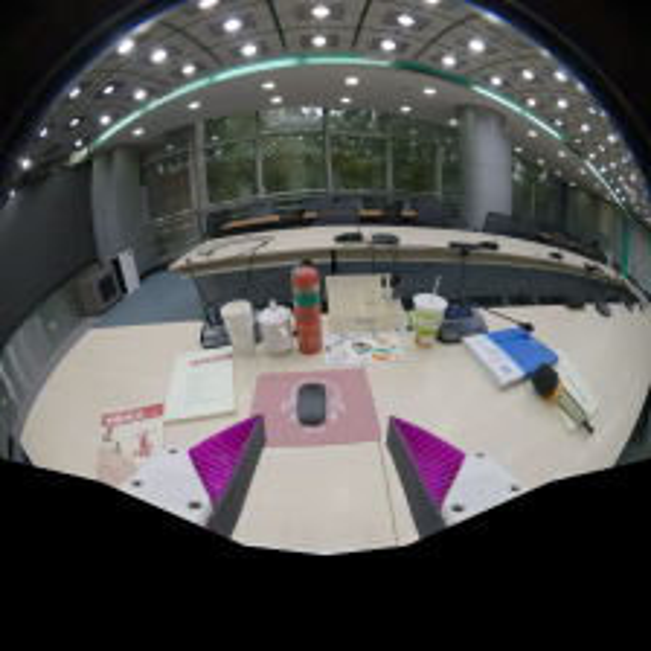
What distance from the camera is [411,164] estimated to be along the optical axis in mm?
4487

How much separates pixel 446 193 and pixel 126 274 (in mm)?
6707

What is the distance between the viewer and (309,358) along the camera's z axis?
65.8 centimetres

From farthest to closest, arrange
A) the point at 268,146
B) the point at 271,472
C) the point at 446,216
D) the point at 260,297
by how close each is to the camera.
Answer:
the point at 268,146 → the point at 446,216 → the point at 260,297 → the point at 271,472

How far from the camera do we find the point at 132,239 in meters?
3.575

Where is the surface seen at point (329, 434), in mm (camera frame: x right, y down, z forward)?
(7, 207, 450)

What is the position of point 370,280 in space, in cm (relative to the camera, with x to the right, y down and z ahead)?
(14.2, -14.2, 79.8)

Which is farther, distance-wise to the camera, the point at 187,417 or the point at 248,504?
the point at 187,417

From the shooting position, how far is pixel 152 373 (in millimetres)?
605

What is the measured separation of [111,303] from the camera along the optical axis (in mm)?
3006

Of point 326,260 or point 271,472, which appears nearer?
point 271,472

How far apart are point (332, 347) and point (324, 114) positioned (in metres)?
5.242

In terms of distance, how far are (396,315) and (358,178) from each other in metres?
4.931

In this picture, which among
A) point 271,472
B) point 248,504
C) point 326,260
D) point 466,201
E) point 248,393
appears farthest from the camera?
point 466,201

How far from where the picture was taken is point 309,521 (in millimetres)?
299

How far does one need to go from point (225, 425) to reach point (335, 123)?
5517 millimetres

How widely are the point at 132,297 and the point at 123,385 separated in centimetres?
369.9

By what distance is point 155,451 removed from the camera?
0.384 metres

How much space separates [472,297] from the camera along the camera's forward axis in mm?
2432

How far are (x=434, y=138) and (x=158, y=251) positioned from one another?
6619mm

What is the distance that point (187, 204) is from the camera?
163.65 inches

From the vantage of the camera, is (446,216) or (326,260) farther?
(446,216)

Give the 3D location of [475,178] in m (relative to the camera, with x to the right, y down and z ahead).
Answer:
(2.402, -2.350, 3.043)
